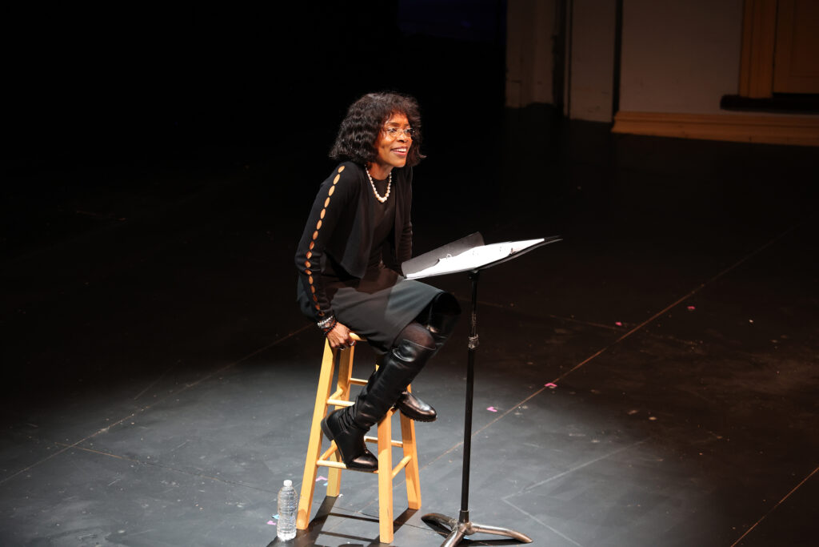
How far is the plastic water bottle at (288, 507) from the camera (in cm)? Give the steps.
Opposite edges: (287, 479), (286, 541)
Actual size ~ 20.4 cm
Size in pixels = sqrt((287 - 286)**2 + (541 - 479)**2) = 62 px
Focal length ~ 2190 px
Depth = focal length * actual size / size in pixels = 2190 * 20.4 / 62 = 720.6 cm
